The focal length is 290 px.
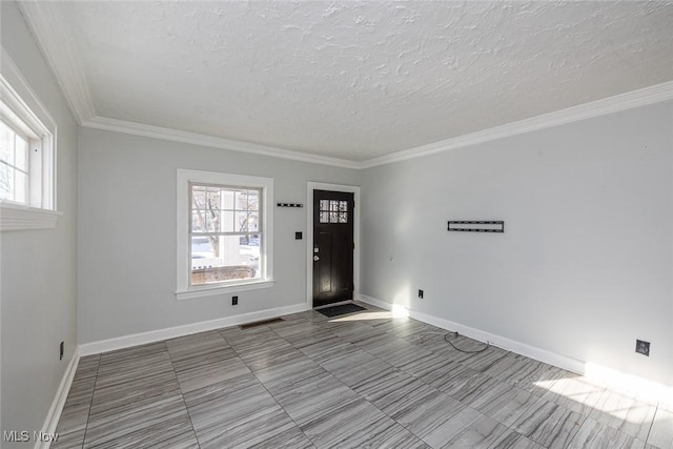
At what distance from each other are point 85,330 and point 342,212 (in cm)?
368

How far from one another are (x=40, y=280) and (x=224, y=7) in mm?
1942

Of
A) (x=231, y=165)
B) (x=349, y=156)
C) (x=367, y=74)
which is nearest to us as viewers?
(x=367, y=74)

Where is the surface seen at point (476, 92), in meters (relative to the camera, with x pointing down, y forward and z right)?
(-1.10, 2.42, 1.17)

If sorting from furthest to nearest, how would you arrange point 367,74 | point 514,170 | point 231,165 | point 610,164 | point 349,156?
1. point 349,156
2. point 231,165
3. point 514,170
4. point 610,164
5. point 367,74

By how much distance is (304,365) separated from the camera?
9.62 ft

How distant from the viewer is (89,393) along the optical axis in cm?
242

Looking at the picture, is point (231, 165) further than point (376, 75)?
Yes

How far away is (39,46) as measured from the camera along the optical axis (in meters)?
1.70

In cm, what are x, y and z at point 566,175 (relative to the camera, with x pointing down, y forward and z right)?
(-48, 285, 225)

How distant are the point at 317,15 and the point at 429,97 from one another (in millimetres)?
1345

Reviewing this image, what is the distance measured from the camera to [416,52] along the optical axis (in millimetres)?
1870

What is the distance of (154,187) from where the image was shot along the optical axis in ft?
11.2

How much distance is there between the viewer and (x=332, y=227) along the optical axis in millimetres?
4973

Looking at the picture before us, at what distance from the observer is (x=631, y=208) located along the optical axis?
249cm

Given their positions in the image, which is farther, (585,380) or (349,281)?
(349,281)

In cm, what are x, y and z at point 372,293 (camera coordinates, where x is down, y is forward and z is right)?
(120, 502, 63)

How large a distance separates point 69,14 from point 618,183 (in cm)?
410

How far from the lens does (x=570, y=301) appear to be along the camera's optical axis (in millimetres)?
2846

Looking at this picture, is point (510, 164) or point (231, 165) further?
point (231, 165)

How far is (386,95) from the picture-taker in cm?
249

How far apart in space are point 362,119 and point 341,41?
4.37 ft

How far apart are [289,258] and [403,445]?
2999 mm
